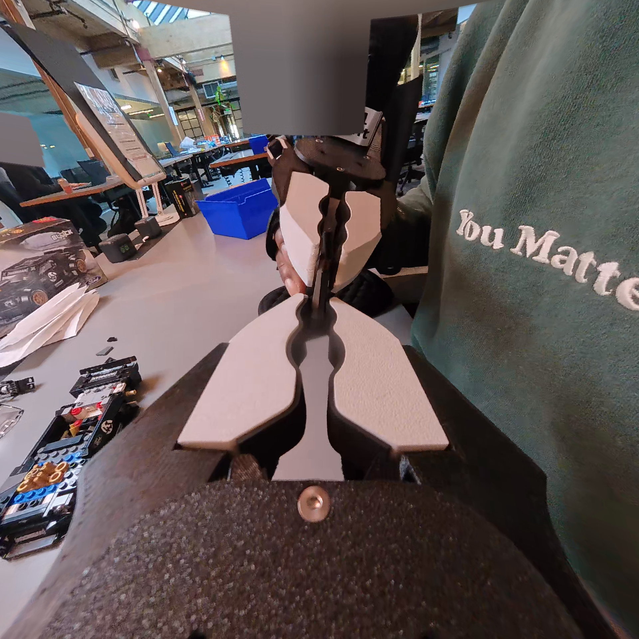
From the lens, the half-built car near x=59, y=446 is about 23.6 centimetres away.
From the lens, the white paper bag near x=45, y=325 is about 42.8 centimetres away.
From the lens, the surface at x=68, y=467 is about 22.1 centimetres away.
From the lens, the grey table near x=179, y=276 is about 57.5 centimetres away.
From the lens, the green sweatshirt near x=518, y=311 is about 14.5 centimetres away.
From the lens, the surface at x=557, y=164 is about 11.6 centimetres away.
